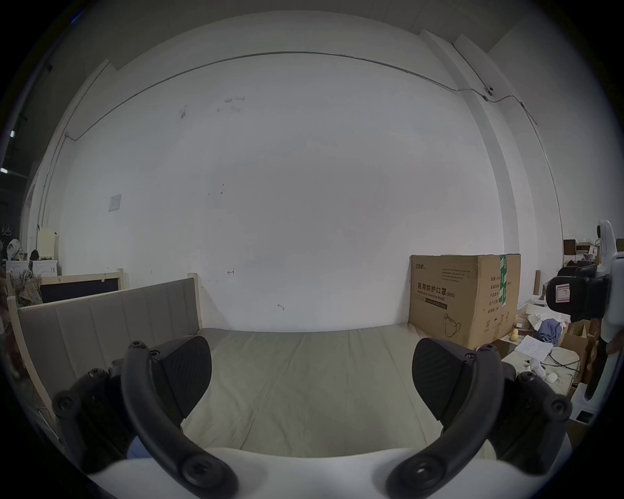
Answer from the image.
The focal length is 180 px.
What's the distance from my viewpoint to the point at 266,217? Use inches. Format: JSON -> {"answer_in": 46.5}
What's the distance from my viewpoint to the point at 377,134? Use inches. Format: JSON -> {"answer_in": 49.0}
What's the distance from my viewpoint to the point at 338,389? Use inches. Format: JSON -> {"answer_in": 21.8}
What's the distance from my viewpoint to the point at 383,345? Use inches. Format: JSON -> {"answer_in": 34.9}
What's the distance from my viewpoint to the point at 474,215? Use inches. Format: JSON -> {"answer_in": 50.2}
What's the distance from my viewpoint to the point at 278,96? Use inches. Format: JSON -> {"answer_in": 47.8}
